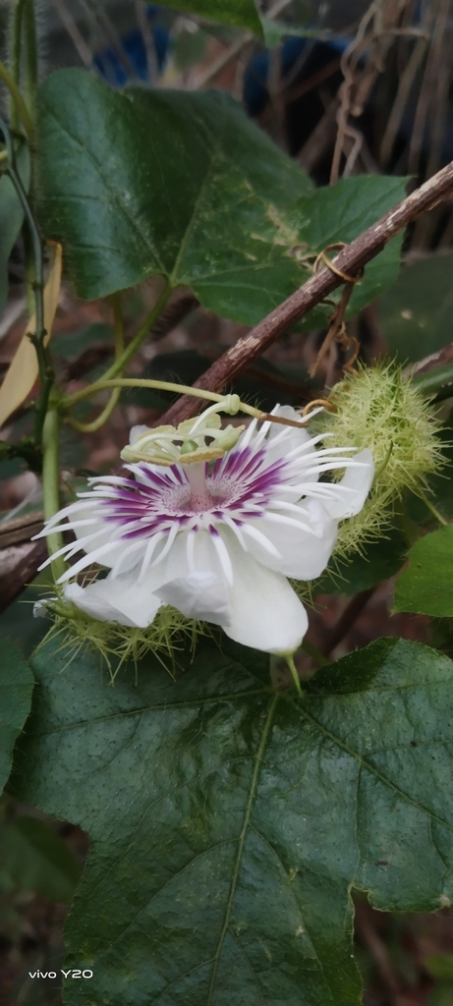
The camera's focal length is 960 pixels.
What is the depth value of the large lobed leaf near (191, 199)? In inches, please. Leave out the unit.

6.2

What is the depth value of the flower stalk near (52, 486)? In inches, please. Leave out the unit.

5.3

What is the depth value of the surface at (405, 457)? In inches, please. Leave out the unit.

5.0

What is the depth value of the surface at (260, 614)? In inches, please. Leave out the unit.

4.2

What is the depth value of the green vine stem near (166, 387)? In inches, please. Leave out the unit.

4.8

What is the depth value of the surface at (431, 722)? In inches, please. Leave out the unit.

4.5

